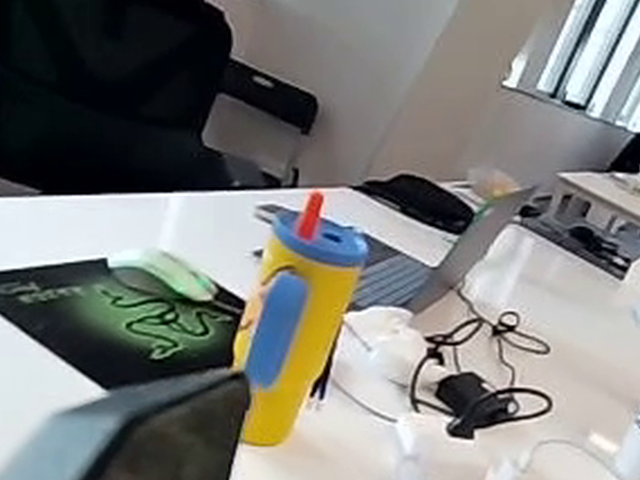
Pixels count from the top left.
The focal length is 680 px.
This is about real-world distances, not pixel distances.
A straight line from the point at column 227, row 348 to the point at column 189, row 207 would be 43.2 cm long.
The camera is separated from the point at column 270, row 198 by 136.0 cm.
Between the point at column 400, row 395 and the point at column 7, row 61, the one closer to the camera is the point at column 400, row 395.
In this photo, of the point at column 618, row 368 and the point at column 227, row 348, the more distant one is the point at column 618, row 368.
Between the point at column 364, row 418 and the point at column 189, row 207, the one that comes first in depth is the point at column 364, row 418.
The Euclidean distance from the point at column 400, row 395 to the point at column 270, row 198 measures 64.3 cm.
